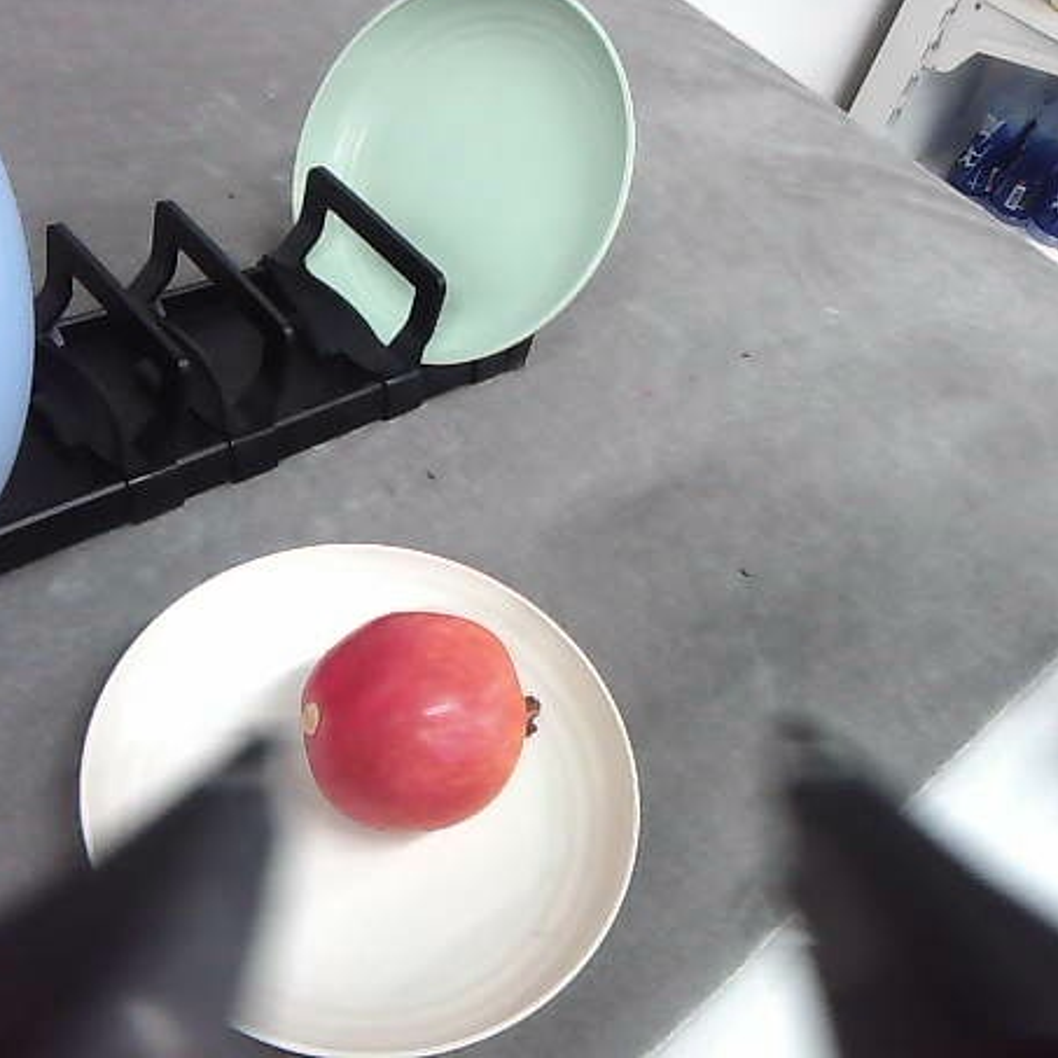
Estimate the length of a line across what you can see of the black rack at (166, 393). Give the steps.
Actual size ≈ 12.3 cm
Edges: (46, 270), (148, 516)
Size in pixels = sqrt((148 - 46)^2 + (516 - 270)^2) = 266 px
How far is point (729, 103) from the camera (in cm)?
92.4
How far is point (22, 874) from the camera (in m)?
0.355
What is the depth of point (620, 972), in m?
0.388
